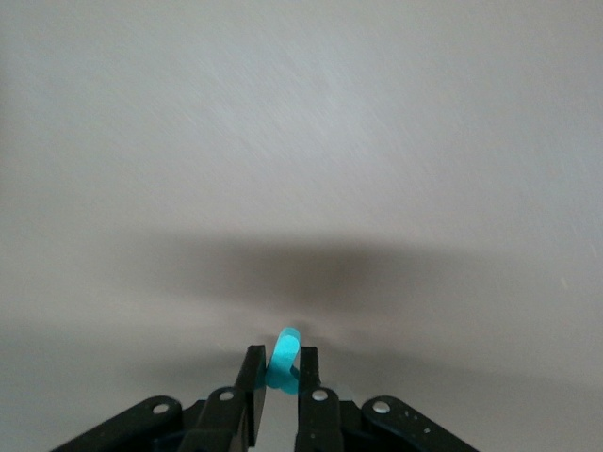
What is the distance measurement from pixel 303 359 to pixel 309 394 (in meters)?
0.03

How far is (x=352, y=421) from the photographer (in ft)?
0.37

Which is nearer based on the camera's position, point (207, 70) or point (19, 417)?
point (207, 70)

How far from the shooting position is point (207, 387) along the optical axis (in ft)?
0.61

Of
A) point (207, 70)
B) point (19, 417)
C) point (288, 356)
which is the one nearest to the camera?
point (288, 356)

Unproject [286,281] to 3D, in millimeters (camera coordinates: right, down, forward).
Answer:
(-9, 25, 180)

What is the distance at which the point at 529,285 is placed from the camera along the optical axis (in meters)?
0.18

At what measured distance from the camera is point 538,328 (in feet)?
0.59

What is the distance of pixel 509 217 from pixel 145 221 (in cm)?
17.6

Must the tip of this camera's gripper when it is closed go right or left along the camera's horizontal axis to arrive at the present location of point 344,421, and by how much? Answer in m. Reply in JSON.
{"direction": "right", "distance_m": 0.023}

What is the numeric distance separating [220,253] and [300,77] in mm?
92

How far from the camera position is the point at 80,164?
174 mm

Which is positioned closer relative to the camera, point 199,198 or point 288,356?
point 288,356

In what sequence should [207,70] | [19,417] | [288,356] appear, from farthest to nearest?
[19,417]
[207,70]
[288,356]

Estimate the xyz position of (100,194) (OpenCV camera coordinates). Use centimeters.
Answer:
(-9.9, -1.7, 17.6)

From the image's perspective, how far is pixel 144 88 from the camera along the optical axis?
0.17m

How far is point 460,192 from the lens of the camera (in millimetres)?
174

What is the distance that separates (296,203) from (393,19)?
95 mm

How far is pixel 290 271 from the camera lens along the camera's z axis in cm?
17.9

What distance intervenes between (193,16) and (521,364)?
0.23 metres

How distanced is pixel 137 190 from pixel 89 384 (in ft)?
0.34

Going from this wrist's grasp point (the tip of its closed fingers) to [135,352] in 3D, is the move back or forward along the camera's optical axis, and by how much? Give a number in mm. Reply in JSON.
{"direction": "forward", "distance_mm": 20}

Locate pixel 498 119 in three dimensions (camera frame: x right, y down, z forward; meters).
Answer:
(0.091, -0.052, 0.170)

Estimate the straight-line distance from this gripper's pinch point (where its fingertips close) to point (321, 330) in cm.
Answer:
2.9

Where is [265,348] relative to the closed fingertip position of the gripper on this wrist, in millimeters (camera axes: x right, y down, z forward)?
(-9, -2, 19)

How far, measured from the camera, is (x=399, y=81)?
0.17 meters
